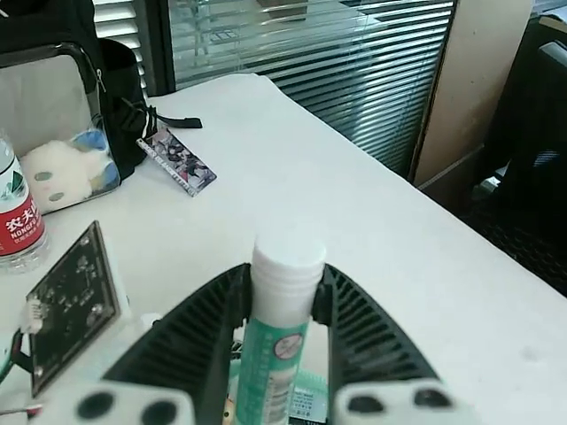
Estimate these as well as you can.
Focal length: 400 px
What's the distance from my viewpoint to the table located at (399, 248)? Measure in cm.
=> 47.4
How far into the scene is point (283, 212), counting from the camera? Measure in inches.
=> 19.7
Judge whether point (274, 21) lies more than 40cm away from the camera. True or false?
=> True
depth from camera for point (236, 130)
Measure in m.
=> 0.617
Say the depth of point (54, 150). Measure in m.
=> 0.410
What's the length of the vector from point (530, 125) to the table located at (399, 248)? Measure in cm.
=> 30.3
